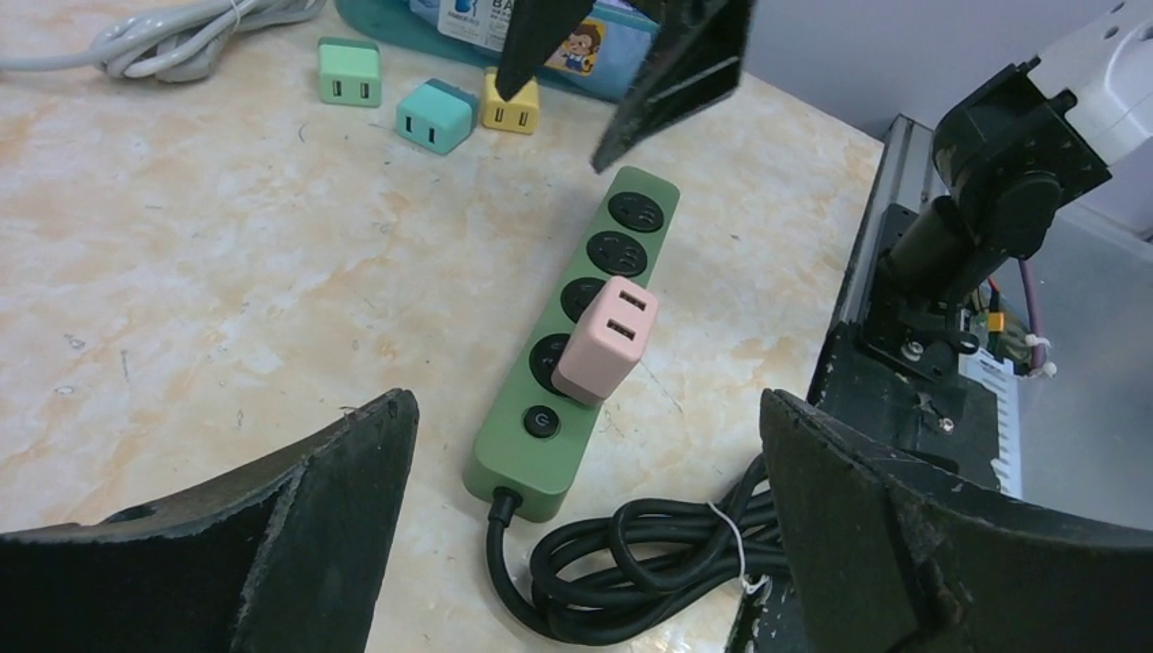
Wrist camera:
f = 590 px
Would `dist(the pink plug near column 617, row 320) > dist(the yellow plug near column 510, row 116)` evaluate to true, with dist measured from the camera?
no
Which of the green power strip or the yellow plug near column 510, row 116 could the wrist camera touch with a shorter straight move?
the green power strip
